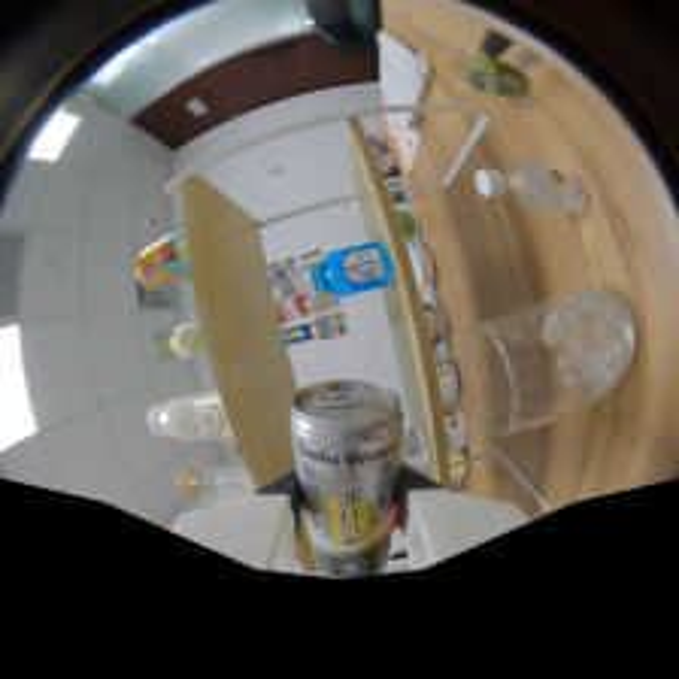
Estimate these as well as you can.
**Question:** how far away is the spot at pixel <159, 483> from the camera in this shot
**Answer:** 135.2cm

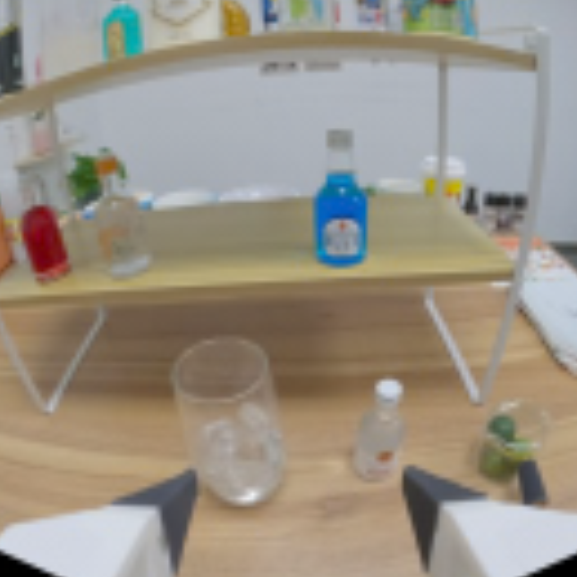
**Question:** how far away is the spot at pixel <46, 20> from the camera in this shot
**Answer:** 19.0cm

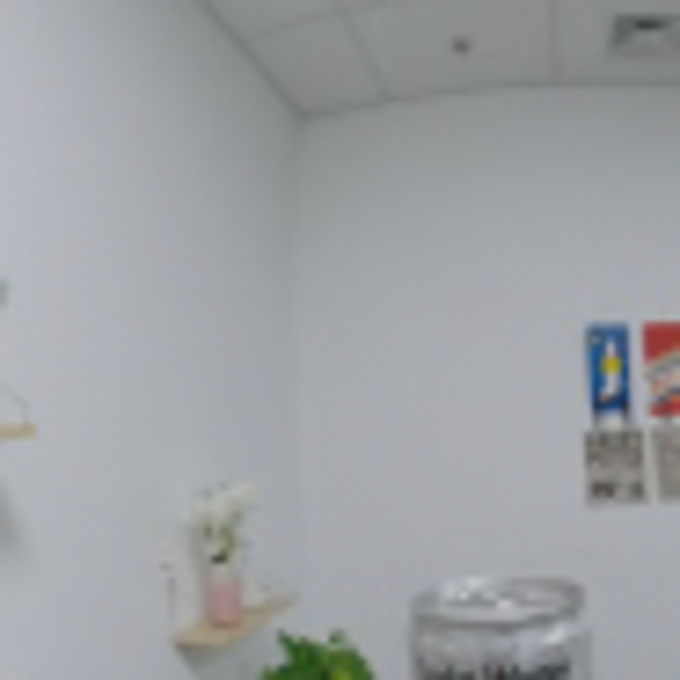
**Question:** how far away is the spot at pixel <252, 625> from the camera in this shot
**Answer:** 132.8cm

